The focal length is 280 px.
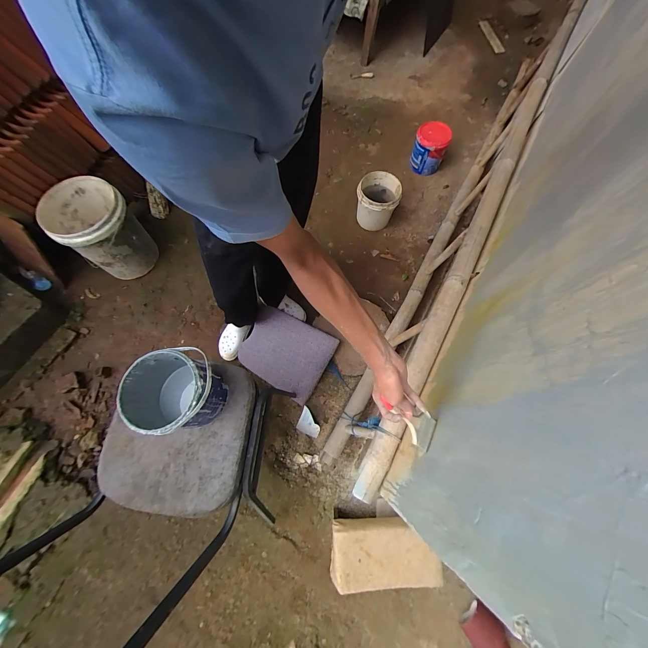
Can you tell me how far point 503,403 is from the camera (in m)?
0.422

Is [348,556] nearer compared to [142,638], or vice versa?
[142,638]

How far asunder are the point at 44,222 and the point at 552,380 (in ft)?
5.328

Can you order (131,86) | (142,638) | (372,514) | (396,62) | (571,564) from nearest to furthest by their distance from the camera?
1. (131,86)
2. (571,564)
3. (142,638)
4. (372,514)
5. (396,62)

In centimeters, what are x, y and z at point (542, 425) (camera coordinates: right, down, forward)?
(25.5, 11.8, 32.5)

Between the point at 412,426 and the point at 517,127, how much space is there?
1268mm

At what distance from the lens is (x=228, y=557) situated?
100.1 centimetres

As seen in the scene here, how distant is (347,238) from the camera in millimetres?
1498

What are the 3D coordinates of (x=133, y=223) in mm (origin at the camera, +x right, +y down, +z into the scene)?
(-881, -462, 1289)

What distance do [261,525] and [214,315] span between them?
90.9 cm

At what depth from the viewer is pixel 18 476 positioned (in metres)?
1.049

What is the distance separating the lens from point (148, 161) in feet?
0.693

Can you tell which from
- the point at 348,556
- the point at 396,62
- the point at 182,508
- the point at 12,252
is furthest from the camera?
the point at 396,62

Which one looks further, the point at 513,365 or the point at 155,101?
the point at 513,365

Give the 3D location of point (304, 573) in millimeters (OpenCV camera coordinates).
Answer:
(-69, 891, 997)

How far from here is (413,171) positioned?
5.368 feet

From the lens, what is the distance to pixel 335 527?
0.888 metres

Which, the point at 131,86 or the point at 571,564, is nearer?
the point at 131,86

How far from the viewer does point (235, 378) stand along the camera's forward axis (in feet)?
2.635

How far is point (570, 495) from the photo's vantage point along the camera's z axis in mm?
253

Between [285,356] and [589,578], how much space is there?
106.1 centimetres

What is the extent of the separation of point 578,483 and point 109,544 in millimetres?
1408

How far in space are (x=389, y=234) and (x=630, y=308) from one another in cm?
128.5
